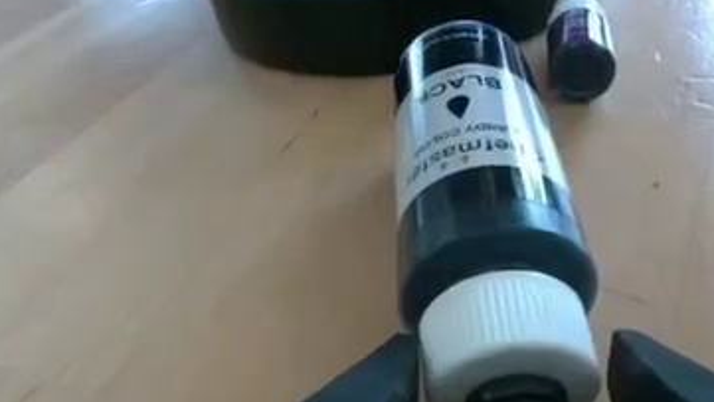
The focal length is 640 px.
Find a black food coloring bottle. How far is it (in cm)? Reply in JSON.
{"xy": [481, 163], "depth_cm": 11.0}
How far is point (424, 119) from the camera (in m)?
0.126
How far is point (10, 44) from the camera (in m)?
0.266
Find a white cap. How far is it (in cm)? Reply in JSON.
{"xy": [451, 359], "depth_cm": 8.8}
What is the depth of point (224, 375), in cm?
12.9
